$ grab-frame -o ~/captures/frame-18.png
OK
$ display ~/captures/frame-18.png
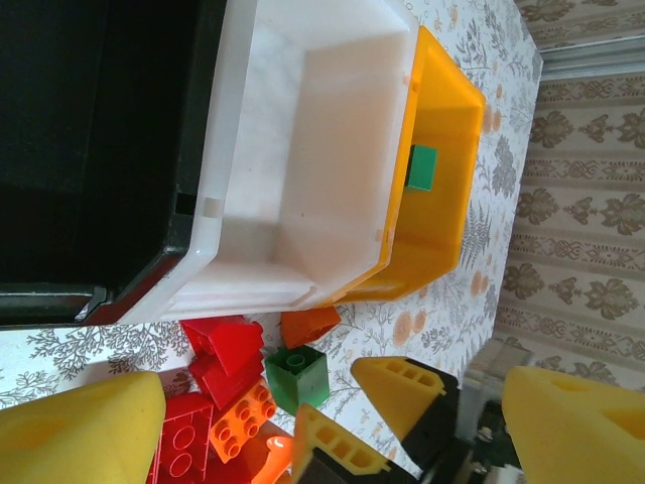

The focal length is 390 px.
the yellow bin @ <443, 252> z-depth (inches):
12.6
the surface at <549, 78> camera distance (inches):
28.1
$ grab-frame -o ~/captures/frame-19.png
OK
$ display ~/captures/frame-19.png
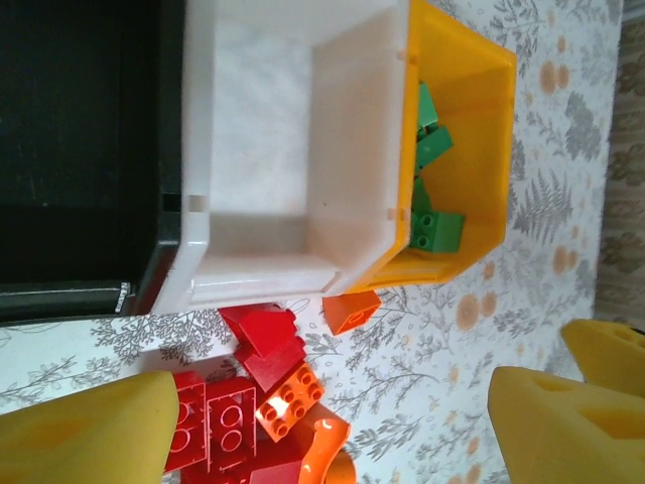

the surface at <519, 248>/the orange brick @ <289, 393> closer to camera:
orange brick @ <289, 393>
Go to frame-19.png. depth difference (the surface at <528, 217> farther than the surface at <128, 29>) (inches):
10.9
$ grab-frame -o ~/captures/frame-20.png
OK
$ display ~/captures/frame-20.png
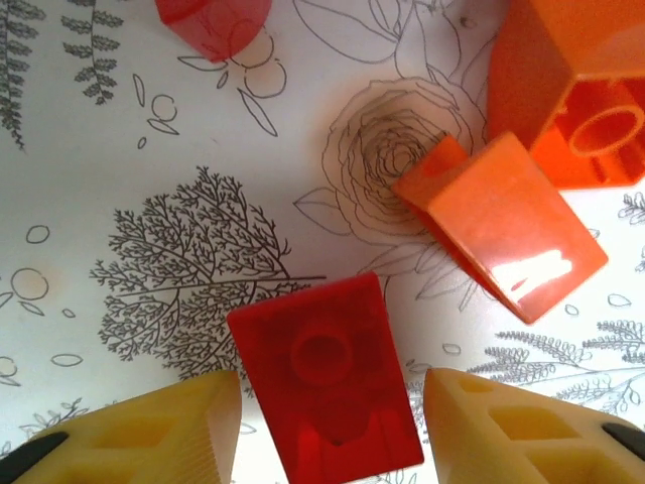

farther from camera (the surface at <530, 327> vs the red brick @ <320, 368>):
surface at <530, 327>
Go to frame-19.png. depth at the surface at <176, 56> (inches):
5.9
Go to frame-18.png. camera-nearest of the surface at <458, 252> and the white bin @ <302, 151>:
white bin @ <302, 151>
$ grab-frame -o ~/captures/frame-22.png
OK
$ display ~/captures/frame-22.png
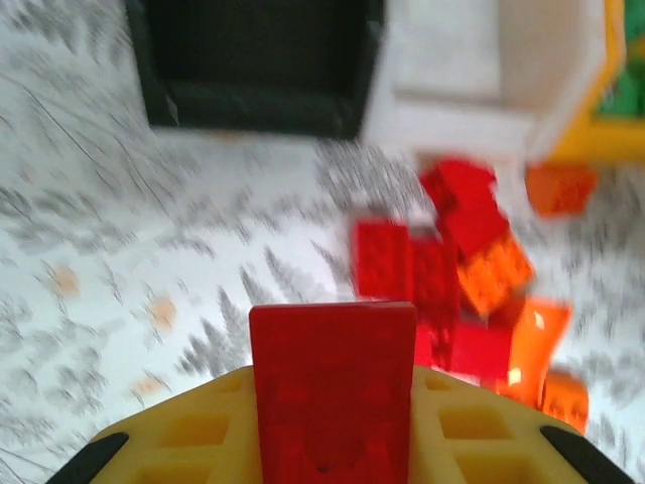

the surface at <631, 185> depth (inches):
11.6
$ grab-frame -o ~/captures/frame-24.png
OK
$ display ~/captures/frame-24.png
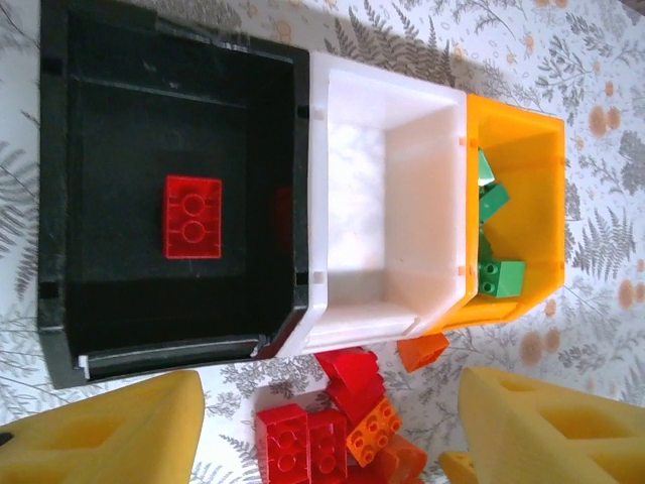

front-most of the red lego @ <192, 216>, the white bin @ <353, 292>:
red lego
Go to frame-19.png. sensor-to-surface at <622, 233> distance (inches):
25.0
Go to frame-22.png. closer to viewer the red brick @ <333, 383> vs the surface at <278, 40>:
red brick @ <333, 383>
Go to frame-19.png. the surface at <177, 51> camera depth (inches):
5.9
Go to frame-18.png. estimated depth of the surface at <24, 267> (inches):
5.8
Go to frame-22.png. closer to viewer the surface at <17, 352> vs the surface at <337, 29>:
surface at <17, 352>
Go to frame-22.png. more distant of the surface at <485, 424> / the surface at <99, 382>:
surface at <99, 382>
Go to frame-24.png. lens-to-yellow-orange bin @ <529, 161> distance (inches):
13.5
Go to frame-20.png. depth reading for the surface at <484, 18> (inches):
3.5
